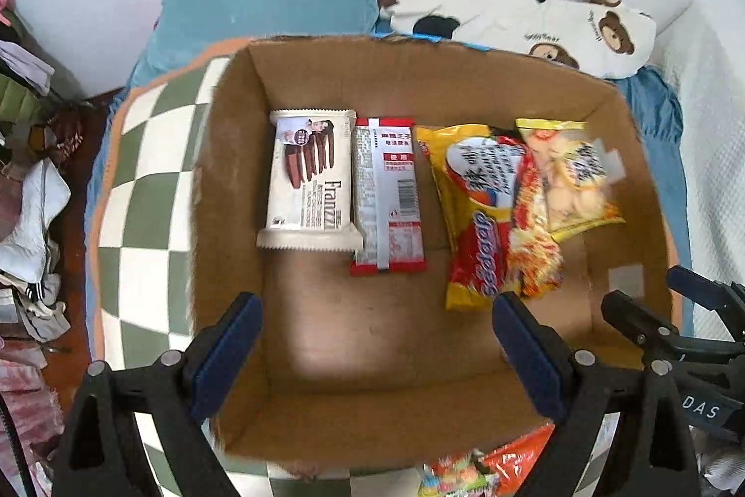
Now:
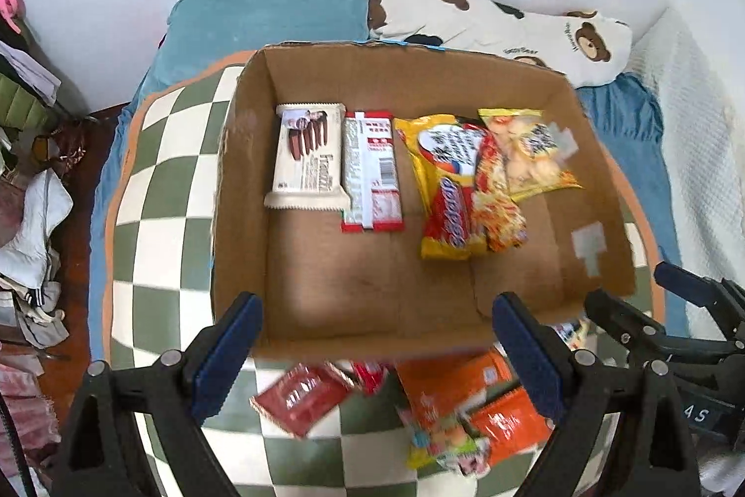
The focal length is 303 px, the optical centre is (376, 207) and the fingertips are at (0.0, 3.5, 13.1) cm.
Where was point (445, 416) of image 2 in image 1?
[459, 460]
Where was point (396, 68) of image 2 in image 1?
[419, 68]
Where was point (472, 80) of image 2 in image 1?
[509, 85]
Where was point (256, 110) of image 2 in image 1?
[240, 122]
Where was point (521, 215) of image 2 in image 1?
[559, 254]
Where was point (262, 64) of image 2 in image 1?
[246, 62]
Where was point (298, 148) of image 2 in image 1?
[297, 171]
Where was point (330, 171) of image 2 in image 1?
[338, 202]
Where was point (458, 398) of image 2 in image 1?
[473, 445]
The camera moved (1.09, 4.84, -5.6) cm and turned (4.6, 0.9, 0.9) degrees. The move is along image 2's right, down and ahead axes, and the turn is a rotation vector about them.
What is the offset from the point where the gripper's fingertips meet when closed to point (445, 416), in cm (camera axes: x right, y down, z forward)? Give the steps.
In image 1: (459, 460)
Lens distortion: too large to triangulate
Depth by eye ≈ 23.9 cm
Right of the camera ≈ 6.7 cm
Down from the camera ≈ 20.4 cm
Offset = (right, down, depth) − fingertips = (6.7, 20.4, 23.9) − (0.0, 3.5, 13.1) = (6.7, 16.9, 10.8) cm
Between the fingers? no
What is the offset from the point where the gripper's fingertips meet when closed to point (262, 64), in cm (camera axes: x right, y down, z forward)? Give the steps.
In image 1: (246, 62)
Lens distortion: too large to triangulate
Depth by eye ≈ 24.1 cm
Right of the camera ≈ -10.4 cm
Down from the camera ≈ -13.0 cm
Offset = (right, down, depth) − fingertips = (-10.4, -13.0, 24.1) − (0.0, 3.5, 13.1) = (-10.4, -16.5, 11.0) cm
Between the fingers? no
